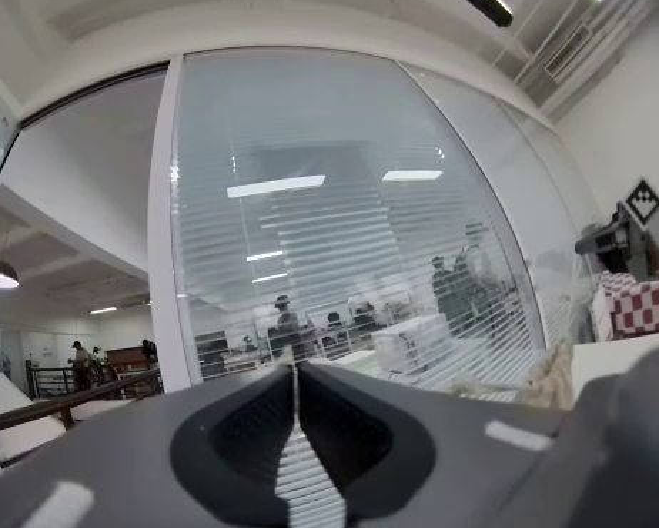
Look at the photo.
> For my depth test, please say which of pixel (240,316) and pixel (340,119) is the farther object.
Pixel (340,119).
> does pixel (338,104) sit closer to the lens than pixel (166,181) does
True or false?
False.
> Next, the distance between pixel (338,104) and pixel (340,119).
Around 83 millimetres.
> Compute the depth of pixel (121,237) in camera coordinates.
Around 1521 millimetres.
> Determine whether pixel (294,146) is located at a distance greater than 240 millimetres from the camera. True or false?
True.
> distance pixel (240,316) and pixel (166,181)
Around 360 millimetres.
